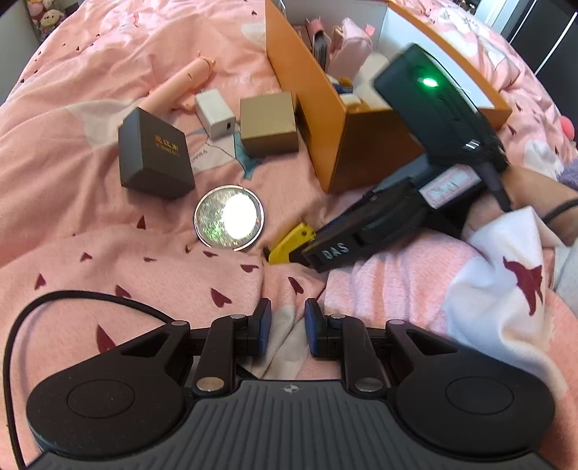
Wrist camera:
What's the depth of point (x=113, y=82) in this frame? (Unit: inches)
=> 9.9 inches
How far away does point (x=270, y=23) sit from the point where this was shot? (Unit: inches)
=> 11.6 inches
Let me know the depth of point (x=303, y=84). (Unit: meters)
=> 0.247 meters
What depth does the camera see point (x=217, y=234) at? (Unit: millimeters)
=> 262 millimeters
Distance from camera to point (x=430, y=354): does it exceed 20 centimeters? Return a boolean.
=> false
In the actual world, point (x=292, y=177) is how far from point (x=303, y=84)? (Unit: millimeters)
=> 102 millimeters
